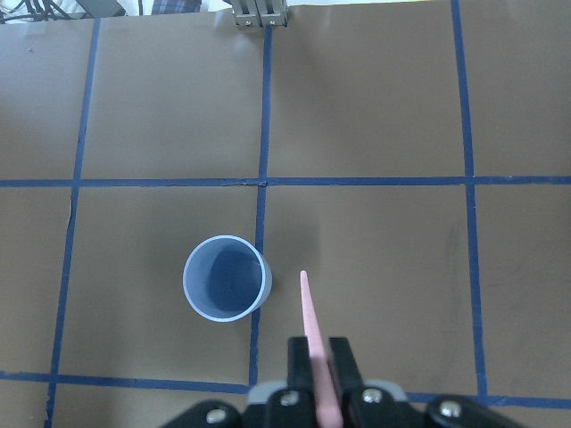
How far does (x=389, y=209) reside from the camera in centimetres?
48.1

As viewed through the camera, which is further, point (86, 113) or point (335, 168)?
point (86, 113)

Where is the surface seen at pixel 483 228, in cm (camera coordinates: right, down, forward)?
(21.9, 1.6, 46.4)

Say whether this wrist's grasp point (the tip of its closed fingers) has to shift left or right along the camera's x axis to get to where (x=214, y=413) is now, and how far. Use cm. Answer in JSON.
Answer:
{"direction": "left", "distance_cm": 3.0}

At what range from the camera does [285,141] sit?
1.679 feet

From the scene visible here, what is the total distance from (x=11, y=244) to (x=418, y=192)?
1.680 feet

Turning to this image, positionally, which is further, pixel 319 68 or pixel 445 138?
pixel 319 68

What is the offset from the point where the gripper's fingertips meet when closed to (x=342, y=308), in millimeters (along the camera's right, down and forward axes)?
(50, 48, 305)

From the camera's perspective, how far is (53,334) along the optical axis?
1.640 ft

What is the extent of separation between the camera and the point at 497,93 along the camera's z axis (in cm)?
49.2

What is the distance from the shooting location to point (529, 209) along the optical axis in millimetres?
462

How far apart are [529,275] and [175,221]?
40.8 centimetres

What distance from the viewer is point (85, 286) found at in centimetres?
50.7

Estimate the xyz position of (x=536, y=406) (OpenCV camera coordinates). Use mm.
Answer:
(257, 198, 425)

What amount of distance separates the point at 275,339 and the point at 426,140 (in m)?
0.29

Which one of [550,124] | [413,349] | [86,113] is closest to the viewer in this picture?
[413,349]

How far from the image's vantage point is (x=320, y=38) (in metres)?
0.53

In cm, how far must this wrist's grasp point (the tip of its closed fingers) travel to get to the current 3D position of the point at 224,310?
28.1

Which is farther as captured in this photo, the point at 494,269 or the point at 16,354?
the point at 16,354

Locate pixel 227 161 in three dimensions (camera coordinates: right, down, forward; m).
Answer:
(-0.075, -0.065, 0.516)

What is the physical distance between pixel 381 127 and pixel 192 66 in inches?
10.21

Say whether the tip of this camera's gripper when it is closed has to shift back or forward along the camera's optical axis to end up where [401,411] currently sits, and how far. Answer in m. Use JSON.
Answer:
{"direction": "back", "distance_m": 0.053}

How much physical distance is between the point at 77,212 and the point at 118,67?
20.3cm

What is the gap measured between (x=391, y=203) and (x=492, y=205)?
0.368 ft

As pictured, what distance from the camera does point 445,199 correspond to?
18.71 inches

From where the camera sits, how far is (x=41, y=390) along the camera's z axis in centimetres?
48.9

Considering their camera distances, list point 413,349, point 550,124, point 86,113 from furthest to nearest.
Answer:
point 86,113 > point 550,124 > point 413,349
